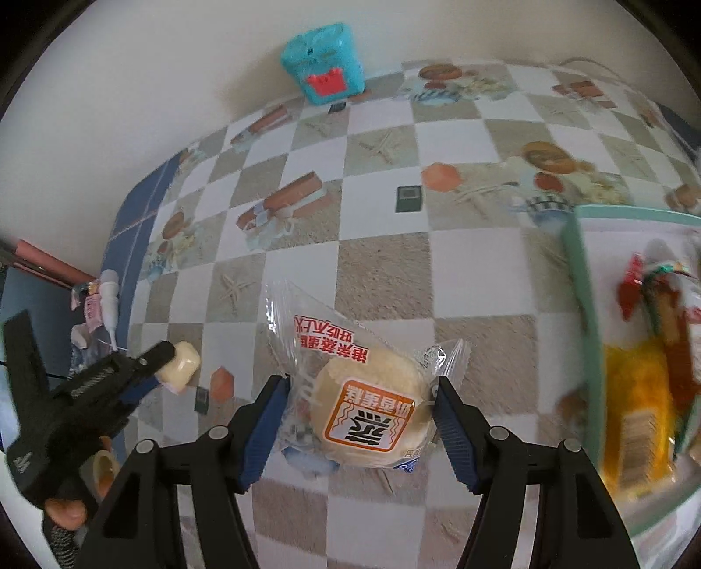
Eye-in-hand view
depth at the green tray at (585,298) (cm) = 11.6
the point at (467,244) depth (from camera) (cm) = 16.5
farther item, the point at (585,331) vs the wrapped bun at (370,405) = point at (585,331)
